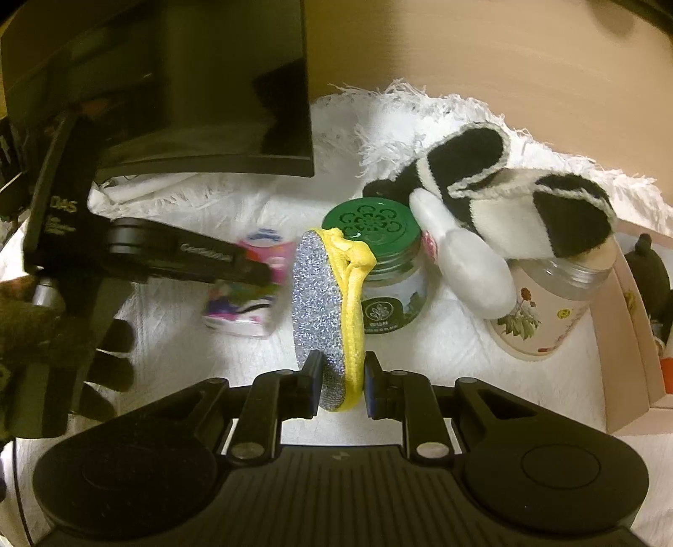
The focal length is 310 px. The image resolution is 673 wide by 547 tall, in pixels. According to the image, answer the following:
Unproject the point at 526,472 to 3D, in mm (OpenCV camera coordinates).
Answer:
(35, 35, 45)

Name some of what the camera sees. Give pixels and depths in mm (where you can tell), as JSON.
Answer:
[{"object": "tissue pack", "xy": [253, 290]}, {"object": "flower-printed jar", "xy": [543, 303], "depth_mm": 159}, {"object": "black monitor", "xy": [189, 84]}, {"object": "green-lidded glass jar", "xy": [379, 261]}, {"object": "pink box", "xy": [631, 337]}]

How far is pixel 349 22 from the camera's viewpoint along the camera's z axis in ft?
0.772

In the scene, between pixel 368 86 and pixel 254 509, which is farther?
pixel 368 86

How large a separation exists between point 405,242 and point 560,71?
0.863 feet

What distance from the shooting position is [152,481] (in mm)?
42

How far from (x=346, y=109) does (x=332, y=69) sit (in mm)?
61

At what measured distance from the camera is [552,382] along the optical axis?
0.622 ft

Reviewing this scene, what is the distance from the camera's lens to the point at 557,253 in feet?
0.435

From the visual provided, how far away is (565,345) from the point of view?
0.203 metres

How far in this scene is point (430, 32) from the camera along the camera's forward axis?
0.727 feet

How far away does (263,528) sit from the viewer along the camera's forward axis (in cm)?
3.7

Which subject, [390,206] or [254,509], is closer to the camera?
[254,509]

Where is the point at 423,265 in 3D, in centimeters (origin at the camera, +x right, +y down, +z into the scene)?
(5.5, -1.7, 20.9)

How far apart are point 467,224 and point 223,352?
0.672 feet

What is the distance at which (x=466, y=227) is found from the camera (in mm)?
167

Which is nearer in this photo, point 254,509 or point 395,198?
point 254,509

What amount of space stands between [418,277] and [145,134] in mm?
323
